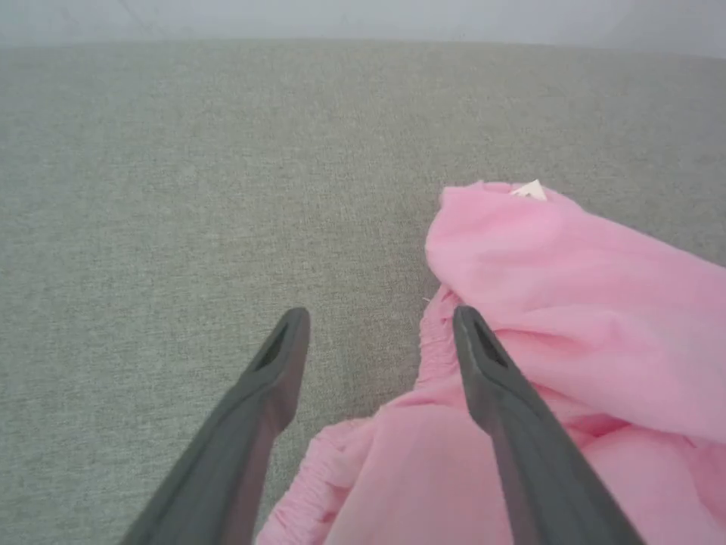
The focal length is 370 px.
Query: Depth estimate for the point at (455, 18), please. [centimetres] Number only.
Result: 43.6
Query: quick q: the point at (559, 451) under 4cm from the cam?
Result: No
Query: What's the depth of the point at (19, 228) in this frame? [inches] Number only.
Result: 7.9
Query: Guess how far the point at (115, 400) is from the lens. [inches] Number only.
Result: 6.5
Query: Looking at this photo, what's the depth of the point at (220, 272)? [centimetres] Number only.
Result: 19.0
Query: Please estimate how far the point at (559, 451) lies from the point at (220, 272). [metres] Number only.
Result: 0.169
